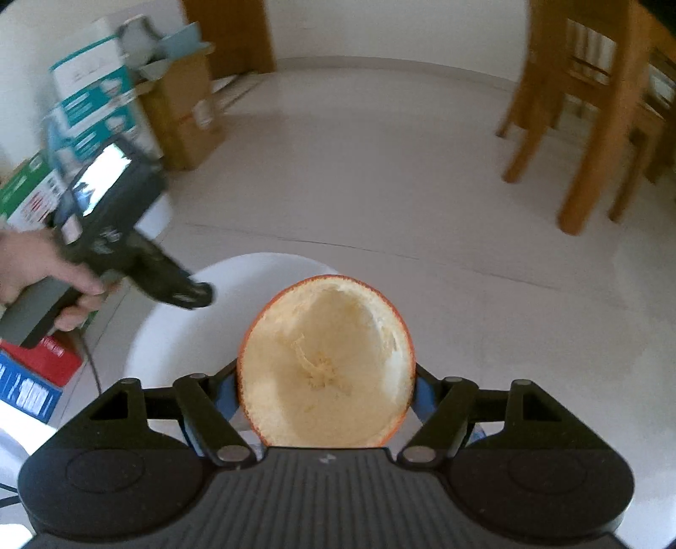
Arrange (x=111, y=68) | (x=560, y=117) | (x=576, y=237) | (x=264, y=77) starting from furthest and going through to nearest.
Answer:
(x=264, y=77)
(x=560, y=117)
(x=576, y=237)
(x=111, y=68)

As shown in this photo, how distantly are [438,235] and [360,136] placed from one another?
0.469 m

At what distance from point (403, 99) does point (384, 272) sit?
3.031 feet

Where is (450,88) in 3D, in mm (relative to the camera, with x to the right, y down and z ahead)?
(566, -991, 1202)

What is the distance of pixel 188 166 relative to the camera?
866 millimetres

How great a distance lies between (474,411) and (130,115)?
84.0 centimetres

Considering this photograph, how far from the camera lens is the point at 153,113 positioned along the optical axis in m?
0.697

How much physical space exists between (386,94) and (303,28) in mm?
791

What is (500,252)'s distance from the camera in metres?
0.595

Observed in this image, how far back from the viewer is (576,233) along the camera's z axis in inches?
23.93

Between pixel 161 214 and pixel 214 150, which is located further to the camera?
pixel 214 150

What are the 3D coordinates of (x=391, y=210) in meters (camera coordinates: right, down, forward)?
(0.128, -0.183, 0.673)

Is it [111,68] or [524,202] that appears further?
[524,202]

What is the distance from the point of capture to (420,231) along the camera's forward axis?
0.635 m

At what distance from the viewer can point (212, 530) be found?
3.5cm

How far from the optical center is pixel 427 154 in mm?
815

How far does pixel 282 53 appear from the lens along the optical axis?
1445 millimetres

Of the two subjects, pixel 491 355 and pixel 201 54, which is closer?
pixel 491 355

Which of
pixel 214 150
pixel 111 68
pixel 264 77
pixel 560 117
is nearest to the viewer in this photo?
pixel 111 68

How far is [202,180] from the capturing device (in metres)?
0.800

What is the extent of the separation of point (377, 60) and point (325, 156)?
108.7cm

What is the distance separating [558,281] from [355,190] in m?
0.512

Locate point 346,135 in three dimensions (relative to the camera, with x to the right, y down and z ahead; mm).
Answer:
(41, -491, 890)
